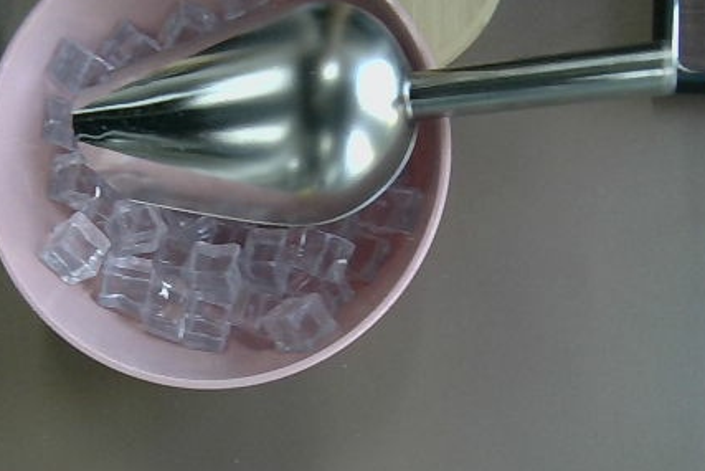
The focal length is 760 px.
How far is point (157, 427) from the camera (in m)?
0.407
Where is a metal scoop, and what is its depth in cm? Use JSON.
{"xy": [301, 108], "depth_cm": 30.1}
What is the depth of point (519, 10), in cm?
40.6
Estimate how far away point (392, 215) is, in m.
0.339
